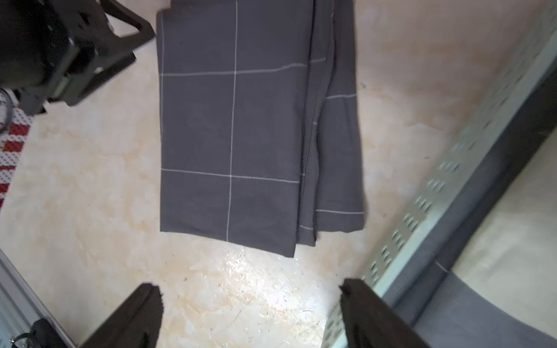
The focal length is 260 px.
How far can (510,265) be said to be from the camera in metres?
0.16

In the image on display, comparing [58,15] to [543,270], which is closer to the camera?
[58,15]

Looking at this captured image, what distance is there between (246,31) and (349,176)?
0.16 m

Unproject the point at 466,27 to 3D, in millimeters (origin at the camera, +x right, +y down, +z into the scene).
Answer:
(142, -105, 211)

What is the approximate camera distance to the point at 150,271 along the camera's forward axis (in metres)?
0.30

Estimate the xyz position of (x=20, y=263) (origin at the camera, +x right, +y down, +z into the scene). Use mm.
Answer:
(-403, 132, 358)

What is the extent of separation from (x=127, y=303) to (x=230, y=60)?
0.22m

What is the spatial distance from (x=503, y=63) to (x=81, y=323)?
0.52m

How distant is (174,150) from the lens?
272 millimetres

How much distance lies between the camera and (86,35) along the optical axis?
14.8cm

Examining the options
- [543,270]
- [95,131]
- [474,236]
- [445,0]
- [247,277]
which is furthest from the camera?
[95,131]

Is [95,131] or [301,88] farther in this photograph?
[95,131]

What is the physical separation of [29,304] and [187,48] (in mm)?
426

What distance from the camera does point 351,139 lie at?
0.23m

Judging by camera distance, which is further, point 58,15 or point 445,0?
point 445,0

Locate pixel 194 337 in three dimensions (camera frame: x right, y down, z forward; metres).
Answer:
(-0.095, 0.168, 0.284)

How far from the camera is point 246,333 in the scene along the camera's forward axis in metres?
0.27

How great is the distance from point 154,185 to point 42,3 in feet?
0.63

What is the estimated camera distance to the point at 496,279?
16.5 centimetres

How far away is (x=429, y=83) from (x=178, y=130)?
0.778ft

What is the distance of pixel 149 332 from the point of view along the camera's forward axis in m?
0.09

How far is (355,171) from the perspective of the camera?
231mm

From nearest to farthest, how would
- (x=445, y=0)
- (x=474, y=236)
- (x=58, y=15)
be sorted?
1. (x=58, y=15)
2. (x=474, y=236)
3. (x=445, y=0)
